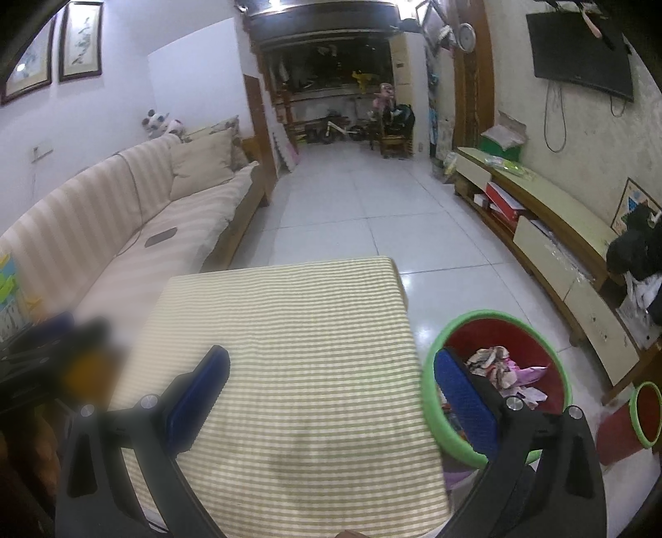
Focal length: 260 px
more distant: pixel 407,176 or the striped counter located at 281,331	pixel 407,176
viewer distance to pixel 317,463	24.4 centimetres
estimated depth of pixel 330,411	29.8 centimetres
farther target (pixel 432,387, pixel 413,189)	pixel 413,189
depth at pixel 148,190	114.6 centimetres
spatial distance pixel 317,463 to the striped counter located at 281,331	22.3 centimetres
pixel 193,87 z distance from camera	135.3 centimetres
